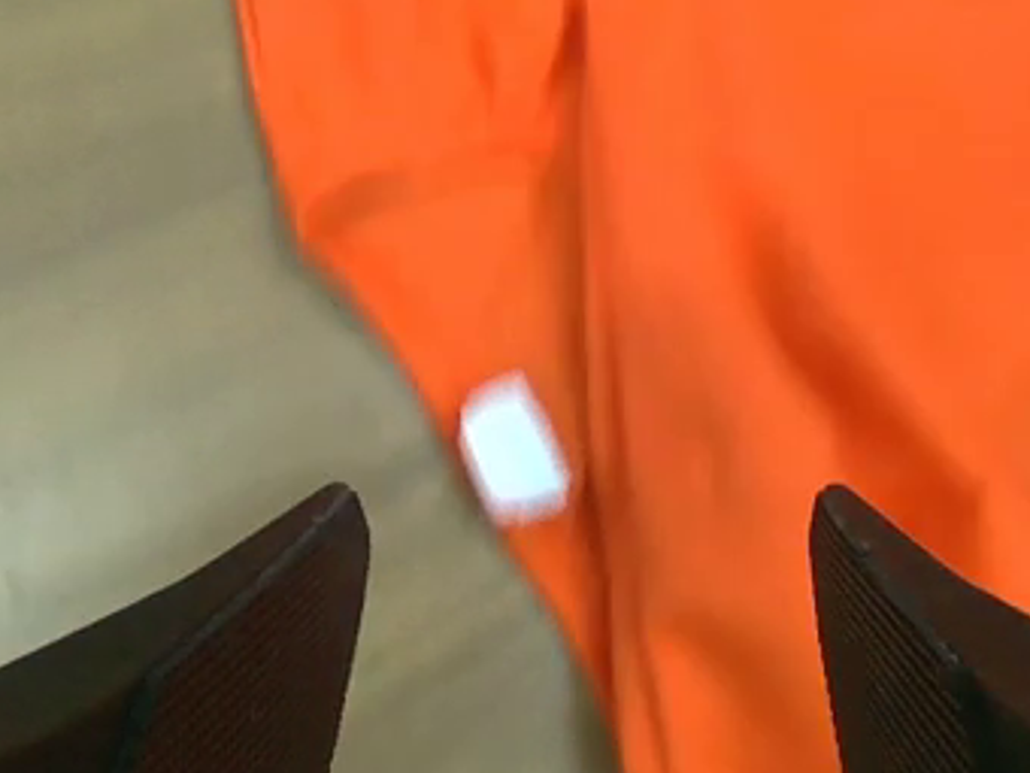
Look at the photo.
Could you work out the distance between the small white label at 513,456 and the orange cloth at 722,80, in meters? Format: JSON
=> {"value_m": 0.096}
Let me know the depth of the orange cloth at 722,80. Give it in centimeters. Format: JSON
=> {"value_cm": 26.7}
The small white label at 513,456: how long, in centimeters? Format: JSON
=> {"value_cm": 3.0}
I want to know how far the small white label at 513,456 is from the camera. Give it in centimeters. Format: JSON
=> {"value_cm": 24.9}
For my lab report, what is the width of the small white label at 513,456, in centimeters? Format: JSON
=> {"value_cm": 2.0}
